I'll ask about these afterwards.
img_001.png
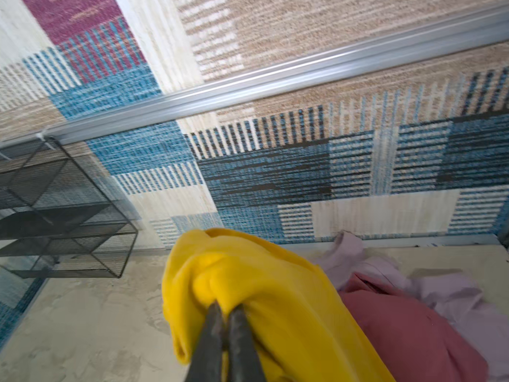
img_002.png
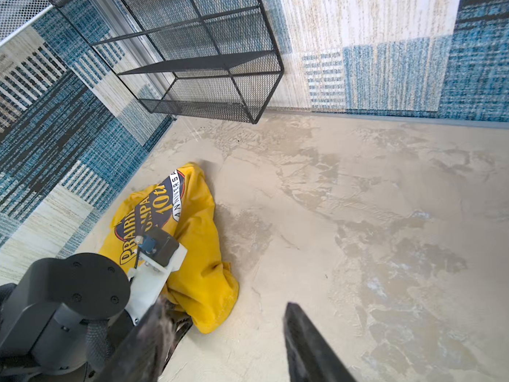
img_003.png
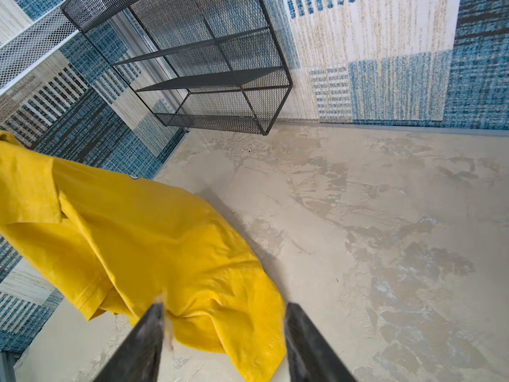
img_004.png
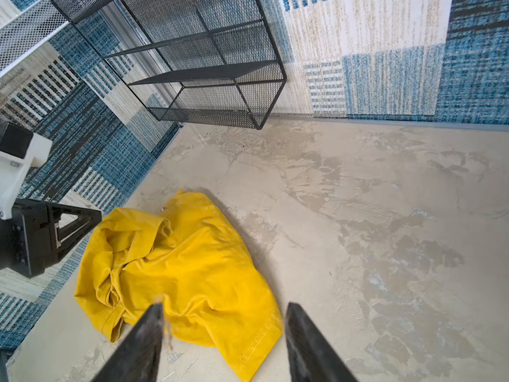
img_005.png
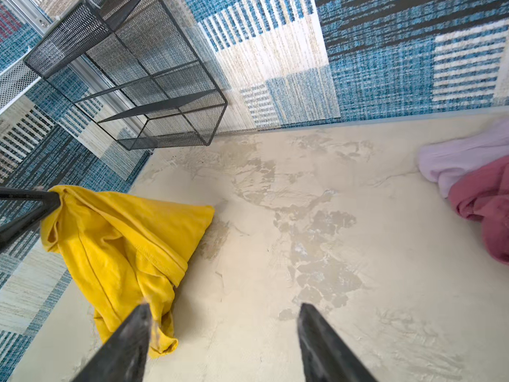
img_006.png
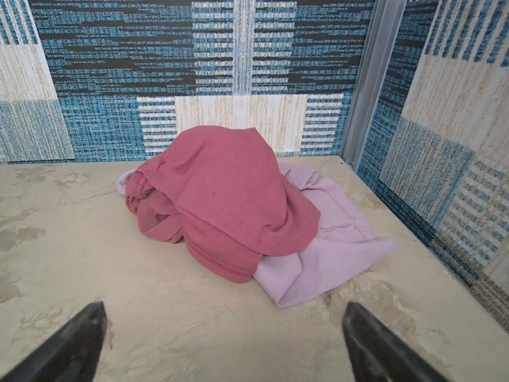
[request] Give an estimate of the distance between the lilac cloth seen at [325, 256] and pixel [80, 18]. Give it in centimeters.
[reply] 48.5 cm
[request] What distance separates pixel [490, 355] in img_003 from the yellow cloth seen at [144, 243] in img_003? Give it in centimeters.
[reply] 36.0 cm
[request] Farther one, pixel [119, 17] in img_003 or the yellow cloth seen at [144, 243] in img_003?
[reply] pixel [119, 17] in img_003
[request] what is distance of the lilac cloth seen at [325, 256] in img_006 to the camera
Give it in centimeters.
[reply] 27.0 cm
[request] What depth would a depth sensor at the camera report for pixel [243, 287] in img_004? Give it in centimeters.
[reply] 34.9 cm
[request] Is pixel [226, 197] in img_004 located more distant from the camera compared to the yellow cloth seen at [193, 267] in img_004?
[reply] yes
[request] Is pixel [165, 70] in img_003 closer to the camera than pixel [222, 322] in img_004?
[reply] no
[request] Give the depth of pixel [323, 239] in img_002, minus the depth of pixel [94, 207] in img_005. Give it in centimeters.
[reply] 7.4 cm
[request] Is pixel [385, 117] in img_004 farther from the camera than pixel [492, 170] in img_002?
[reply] yes
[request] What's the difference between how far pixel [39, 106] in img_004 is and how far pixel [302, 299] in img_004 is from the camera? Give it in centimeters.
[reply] 13.8 cm
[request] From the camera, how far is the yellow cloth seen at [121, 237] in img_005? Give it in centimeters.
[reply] 32.5 cm
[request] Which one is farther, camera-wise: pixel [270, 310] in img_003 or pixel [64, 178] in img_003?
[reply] pixel [270, 310] in img_003
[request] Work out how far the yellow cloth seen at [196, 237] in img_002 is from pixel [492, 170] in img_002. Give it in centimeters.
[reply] 37.9 cm
